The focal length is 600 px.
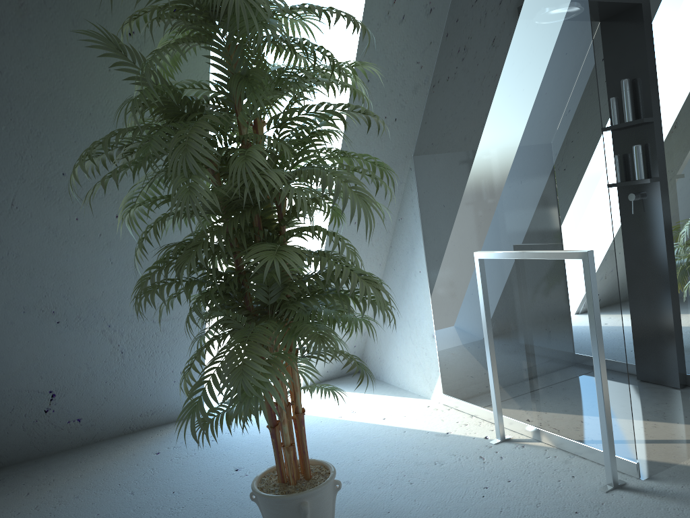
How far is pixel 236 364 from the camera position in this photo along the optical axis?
5.02ft

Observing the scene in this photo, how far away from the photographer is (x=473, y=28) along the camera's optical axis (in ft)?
8.57

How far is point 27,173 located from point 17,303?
2.19ft

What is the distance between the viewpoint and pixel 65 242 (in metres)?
2.61

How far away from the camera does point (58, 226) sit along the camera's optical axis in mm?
2548

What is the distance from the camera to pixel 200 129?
1.60 metres

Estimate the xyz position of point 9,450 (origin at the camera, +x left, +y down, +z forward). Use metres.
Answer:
(1.80, 1.03, 3.20)

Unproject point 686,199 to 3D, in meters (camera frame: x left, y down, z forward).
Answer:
(-1.67, -0.29, 2.92)

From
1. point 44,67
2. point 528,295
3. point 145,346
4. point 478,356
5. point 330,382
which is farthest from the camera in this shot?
point 330,382

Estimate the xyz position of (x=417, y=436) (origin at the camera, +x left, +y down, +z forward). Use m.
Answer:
(-0.35, 0.85, 2.89)

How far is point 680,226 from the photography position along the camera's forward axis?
2967mm

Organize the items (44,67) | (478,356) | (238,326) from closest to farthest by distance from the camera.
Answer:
(238,326)
(44,67)
(478,356)

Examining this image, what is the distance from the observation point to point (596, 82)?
2.09m

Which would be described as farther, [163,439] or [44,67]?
[163,439]

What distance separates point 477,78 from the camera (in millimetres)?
2637

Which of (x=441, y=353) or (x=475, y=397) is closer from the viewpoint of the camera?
(x=475, y=397)

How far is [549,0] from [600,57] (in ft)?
3.91

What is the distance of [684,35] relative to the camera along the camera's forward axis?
2800mm

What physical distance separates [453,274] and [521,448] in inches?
35.1

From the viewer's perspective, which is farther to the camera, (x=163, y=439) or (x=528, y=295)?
(x=163, y=439)

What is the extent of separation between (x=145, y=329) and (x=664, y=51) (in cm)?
294

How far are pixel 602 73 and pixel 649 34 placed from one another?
33 centimetres

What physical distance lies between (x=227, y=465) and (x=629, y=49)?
2847mm
